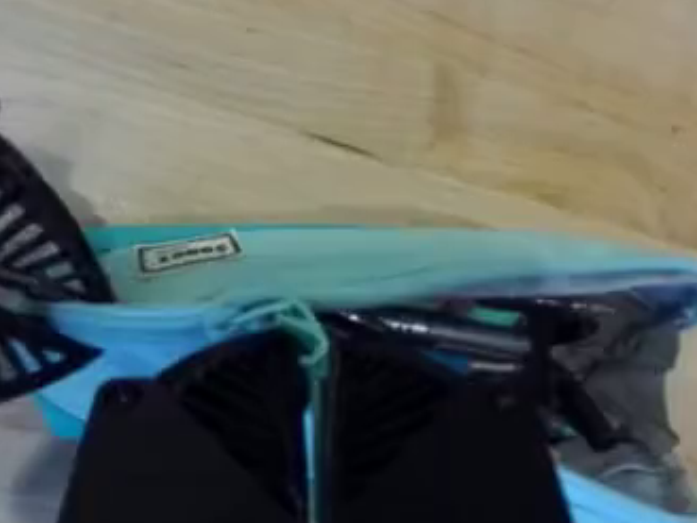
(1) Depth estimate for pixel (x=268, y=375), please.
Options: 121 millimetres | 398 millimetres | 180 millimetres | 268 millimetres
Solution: 180 millimetres
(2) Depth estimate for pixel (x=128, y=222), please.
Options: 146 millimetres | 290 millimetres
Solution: 290 millimetres
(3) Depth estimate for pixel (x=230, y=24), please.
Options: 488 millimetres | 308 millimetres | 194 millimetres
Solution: 308 millimetres
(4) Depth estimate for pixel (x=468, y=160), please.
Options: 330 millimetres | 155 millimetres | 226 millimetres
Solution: 330 millimetres
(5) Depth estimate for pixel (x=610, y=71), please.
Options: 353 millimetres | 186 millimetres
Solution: 353 millimetres
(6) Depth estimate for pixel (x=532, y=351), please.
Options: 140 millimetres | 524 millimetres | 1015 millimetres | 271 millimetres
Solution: 271 millimetres
